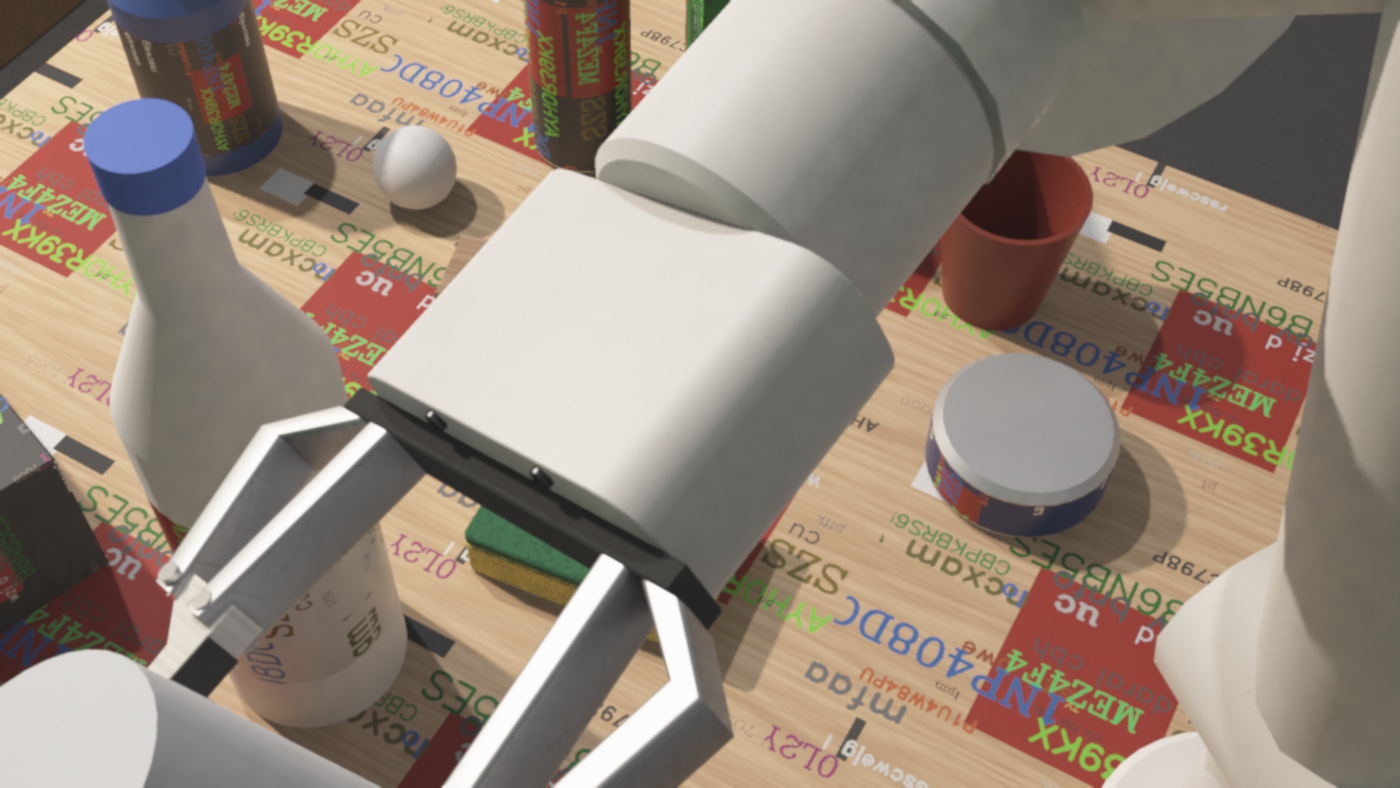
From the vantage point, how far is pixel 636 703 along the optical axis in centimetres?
68.3

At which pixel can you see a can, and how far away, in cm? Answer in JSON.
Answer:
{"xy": [1021, 445], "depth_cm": 72.4}

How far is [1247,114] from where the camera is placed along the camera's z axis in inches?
85.22

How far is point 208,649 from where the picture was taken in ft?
1.06

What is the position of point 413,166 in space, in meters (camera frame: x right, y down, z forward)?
(-0.144, -0.115, 0.818)

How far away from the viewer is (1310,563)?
386mm

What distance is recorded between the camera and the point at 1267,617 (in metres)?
0.45

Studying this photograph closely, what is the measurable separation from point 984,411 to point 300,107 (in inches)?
16.47

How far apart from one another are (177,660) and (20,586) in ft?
1.33

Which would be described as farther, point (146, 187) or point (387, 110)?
point (387, 110)

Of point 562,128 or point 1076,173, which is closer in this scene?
point 1076,173

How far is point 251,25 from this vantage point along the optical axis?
817 mm

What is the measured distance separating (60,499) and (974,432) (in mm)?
392

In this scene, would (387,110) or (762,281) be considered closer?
(762,281)

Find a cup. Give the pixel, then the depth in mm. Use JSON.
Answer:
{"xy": [1011, 268], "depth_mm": 760}

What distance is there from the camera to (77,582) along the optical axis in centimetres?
71.0

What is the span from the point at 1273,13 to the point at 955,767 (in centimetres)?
43.6

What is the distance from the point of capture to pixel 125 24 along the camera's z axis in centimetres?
78.8

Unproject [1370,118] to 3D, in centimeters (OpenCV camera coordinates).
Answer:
(11.4, -4.7, 27.6)
